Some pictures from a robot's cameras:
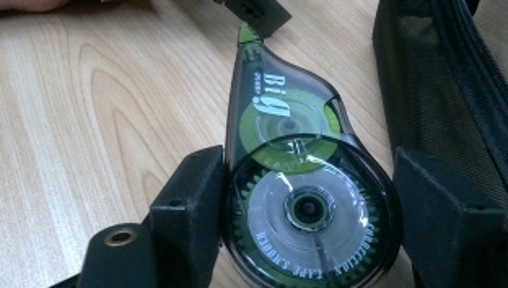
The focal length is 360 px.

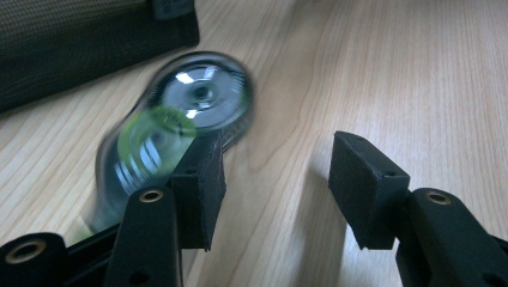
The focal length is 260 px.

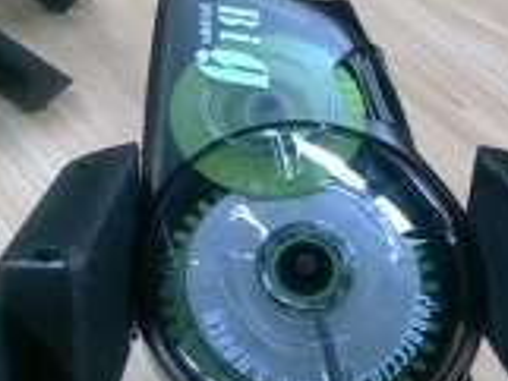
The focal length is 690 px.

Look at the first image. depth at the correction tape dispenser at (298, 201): 8.9 centimeters.
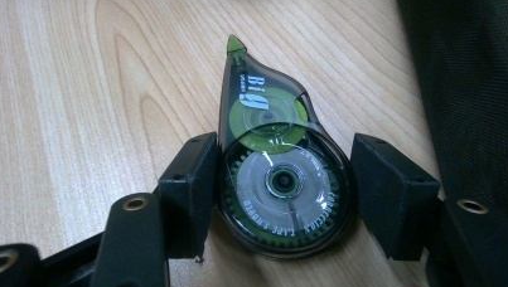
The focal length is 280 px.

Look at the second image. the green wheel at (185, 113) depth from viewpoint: 9.9 centimeters.
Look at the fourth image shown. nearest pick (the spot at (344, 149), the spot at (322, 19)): The spot at (344, 149).
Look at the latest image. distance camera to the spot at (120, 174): 11.1 centimeters.
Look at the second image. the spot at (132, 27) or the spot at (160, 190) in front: The spot at (160, 190).
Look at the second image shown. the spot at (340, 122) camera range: 12.3 centimeters.
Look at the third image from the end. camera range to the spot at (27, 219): 10.0 centimeters.
